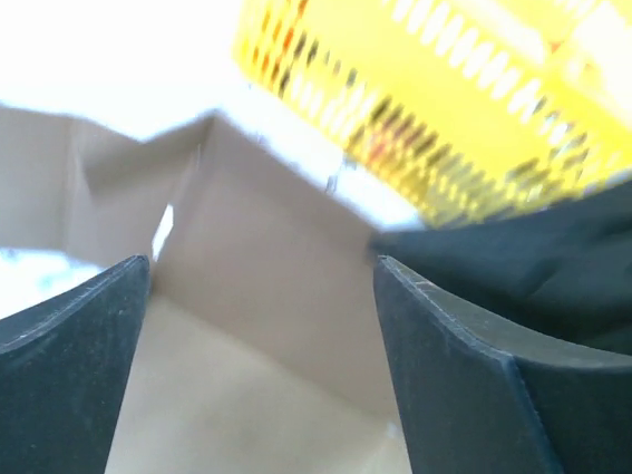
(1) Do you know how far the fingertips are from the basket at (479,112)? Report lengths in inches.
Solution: 12.9 inches
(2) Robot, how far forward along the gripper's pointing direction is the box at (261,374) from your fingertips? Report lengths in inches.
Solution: 2.1 inches
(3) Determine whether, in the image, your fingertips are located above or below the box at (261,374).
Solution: above
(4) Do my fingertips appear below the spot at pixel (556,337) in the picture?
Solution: no
